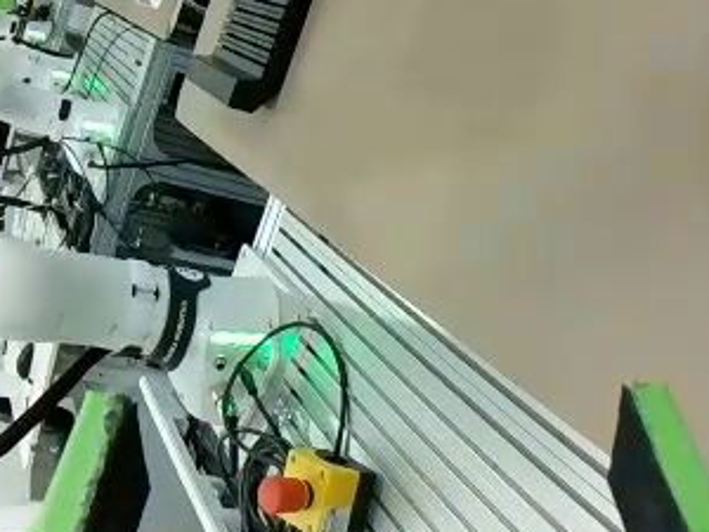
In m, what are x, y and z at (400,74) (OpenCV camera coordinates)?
(0.037, -0.150, 0.657)

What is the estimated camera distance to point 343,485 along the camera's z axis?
2.703 ft

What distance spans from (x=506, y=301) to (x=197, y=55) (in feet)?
1.979

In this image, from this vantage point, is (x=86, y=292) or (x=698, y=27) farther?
(x=86, y=292)

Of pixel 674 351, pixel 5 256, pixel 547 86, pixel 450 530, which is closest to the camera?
pixel 674 351

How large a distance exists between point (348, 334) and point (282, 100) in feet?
0.879

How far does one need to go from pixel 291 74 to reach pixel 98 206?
1.331 metres

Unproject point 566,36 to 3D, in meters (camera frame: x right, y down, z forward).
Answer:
(0.130, -0.139, 0.496)

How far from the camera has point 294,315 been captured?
3.386 ft

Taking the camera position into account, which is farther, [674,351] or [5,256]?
[5,256]

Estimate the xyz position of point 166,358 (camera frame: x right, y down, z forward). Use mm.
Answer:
(-228, 115, 1018)

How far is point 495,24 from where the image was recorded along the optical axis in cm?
56.1

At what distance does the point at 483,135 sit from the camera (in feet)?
1.815

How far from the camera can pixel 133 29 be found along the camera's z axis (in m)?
2.156

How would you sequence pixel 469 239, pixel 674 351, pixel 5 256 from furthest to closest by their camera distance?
1. pixel 5 256
2. pixel 469 239
3. pixel 674 351

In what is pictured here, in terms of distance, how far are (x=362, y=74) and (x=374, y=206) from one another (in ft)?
0.424

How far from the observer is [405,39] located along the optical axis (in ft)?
2.172

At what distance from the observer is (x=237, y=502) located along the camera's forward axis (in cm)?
105.8

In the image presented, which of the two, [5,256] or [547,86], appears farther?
[5,256]

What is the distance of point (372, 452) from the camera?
2.818 ft

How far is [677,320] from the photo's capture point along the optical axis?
0.394 metres

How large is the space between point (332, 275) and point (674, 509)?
876 millimetres

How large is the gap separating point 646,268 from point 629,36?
0.135 metres
